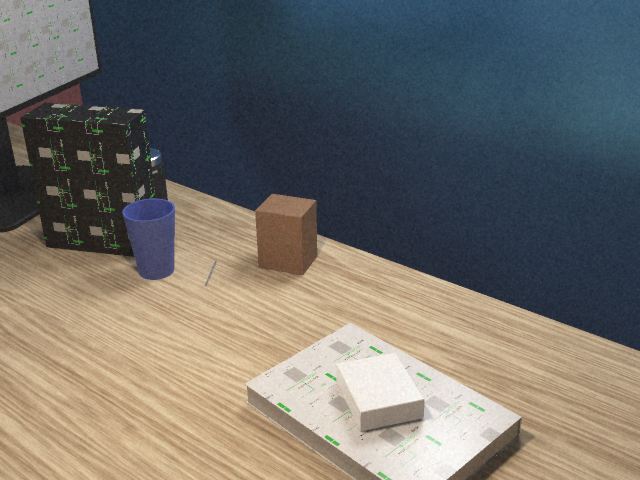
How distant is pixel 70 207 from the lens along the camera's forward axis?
3.932 ft

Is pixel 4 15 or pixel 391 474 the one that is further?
pixel 4 15

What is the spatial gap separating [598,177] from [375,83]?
438 mm

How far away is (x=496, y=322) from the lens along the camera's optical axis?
1048 mm

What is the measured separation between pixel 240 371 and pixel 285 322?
0.372ft

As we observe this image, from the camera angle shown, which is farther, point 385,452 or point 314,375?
point 314,375

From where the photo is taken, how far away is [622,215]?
50.59 inches

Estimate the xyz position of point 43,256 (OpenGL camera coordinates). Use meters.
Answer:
(-0.415, -0.025, -1.220)

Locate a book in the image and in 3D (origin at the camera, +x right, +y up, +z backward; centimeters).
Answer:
[390,450], at (7.0, -20.9, -80.7)

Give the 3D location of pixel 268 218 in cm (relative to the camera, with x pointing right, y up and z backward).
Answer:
(-7.2, 3.0, -113.4)

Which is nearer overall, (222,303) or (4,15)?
(222,303)

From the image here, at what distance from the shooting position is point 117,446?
2.812 ft

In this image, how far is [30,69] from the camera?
4.526ft

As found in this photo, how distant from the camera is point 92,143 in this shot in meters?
1.138

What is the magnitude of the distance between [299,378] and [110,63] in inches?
51.31

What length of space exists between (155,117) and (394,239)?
2.287ft

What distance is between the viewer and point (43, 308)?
109.4 centimetres

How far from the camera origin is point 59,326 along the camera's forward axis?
3.464ft
